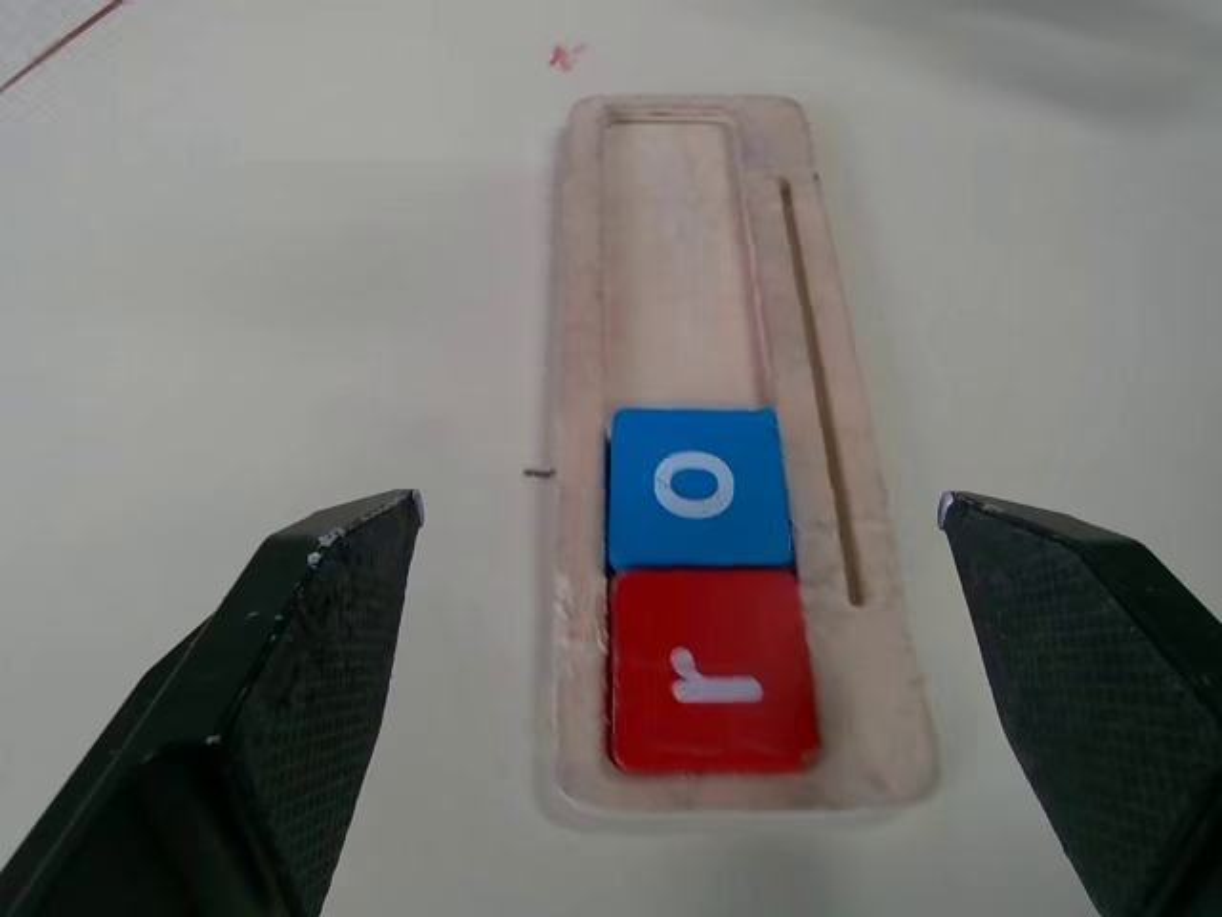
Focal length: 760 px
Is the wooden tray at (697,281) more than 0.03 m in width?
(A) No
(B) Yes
B
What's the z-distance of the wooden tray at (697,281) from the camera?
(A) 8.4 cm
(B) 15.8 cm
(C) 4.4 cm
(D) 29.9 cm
B
